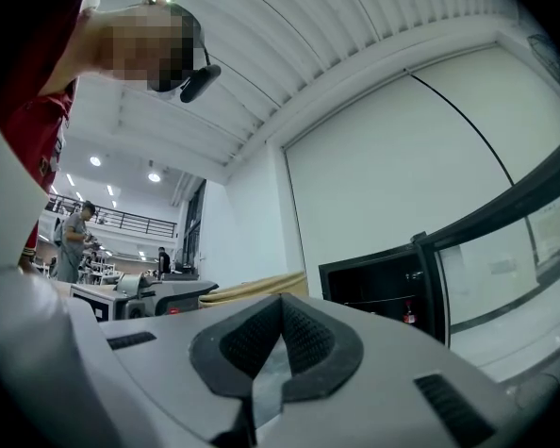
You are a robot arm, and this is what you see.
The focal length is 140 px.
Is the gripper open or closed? The gripper looks partly open, with its fingertips meeting or nearly meeting at the far end and a gap between them nearer the camera.
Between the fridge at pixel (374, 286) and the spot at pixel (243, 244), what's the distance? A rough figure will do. about 1.4 meters
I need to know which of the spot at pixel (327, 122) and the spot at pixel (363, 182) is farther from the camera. the spot at pixel (327, 122)
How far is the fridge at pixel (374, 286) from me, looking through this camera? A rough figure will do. about 0.5 meters
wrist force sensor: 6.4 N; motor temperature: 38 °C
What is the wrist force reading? 6.4 N
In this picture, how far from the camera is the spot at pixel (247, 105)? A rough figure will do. about 1.5 meters
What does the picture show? A fisheye view past a gripper's dark ribbed fingers shows a large white room with a person leaning in at the upper left, other people in the background, and an open dark cabinet-like box on the right.
